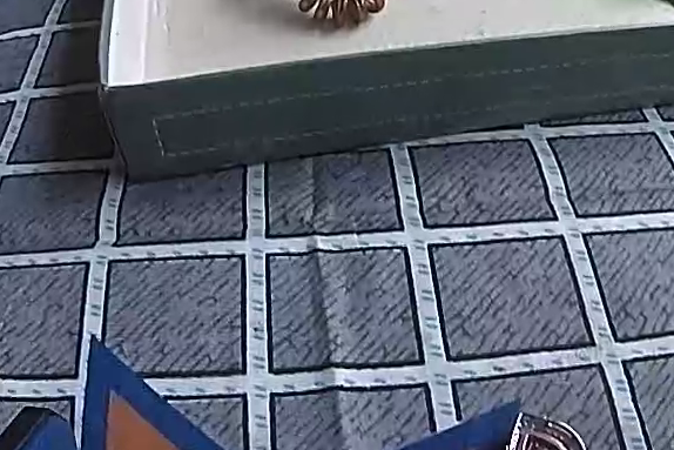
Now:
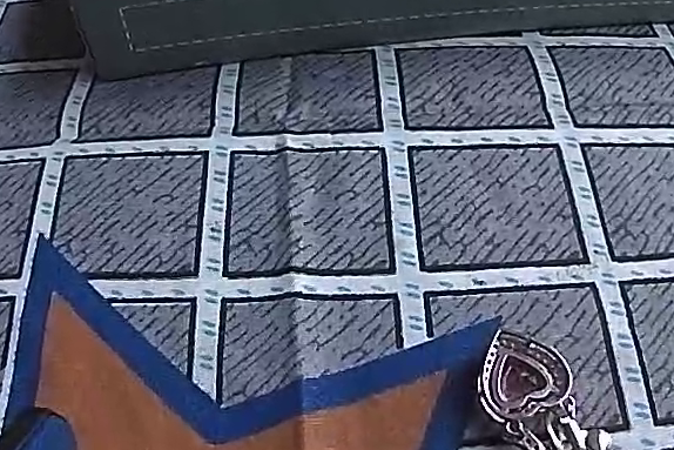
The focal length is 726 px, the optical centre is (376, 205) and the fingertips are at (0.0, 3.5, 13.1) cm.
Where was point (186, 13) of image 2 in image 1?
[216, 122]
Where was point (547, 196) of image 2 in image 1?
[555, 285]
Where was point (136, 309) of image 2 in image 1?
[192, 406]
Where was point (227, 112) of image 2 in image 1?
[258, 214]
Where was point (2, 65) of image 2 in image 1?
[33, 164]
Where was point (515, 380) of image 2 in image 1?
out of view
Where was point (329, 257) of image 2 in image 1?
[364, 352]
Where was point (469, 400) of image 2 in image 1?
out of view
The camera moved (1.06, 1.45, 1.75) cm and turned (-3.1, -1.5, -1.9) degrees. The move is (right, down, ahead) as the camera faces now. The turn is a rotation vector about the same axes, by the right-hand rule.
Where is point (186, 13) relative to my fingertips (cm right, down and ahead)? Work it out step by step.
Match in image 1: (216, 122)
Lens distortion: too large to triangulate
Depth by eye ≈ 17.8 cm
Right of the camera ≈ -4.9 cm
Down from the camera ≈ -4.9 cm
From the fingertips = (right, down, depth) - fingertips = (-4.9, -4.9, 17.8) - (0.0, 3.5, 13.1) = (-4.9, -8.4, 4.7) cm
Between the fingers? no
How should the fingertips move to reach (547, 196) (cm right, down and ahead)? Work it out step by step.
Match in image 1: (555, 285)
Lens distortion: small
Without the rotation = (555, 285) rotated by (3.1, 1.5, 1.9) degrees = (572, 252)
Shift in y = 252 - 196 = 56 px
Pixels from centre = 252 - 205 = 47 px
Depth = (focal length · move down - pixels from centre · move ahead) / shift = (726 · 1.45 - 47 · 1.75) / 56 = (1052.7 - 82.25) / 56 = 970.45 / 56 = 17.3 cm
Right of the camera = (x - centre x) · depth / focal length = (547 - 376) · 17.3 / 726 = 4.1 cm
Down from the camera = (y - centre y) · depth / focal length = (196 - 205) · 17.3 / 726 = -0.2 cm
From the fingertips = (right, down, depth) - fingertips = (4.1, -0.2, 17.3) - (0.0, 3.5, 13.1) = (4.1, -3.7, 4.2) cm
Between the fingers? no
